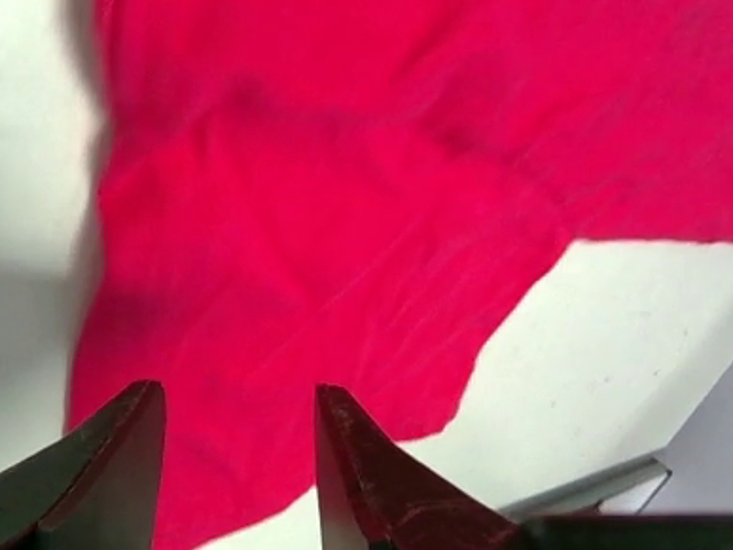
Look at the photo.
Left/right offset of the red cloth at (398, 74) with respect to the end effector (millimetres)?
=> 38 to the right
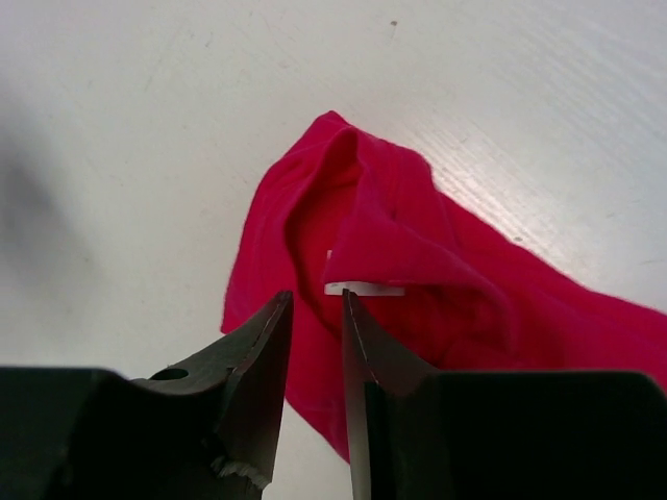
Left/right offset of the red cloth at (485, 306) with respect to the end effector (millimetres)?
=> 74 to the right
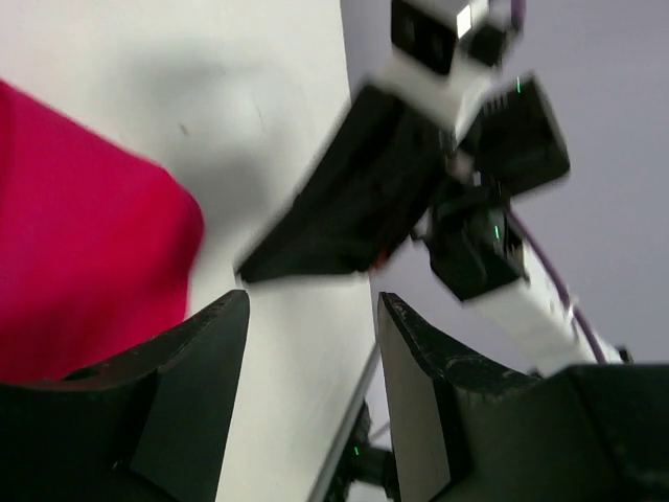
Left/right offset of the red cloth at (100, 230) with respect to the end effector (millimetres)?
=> 101 to the left
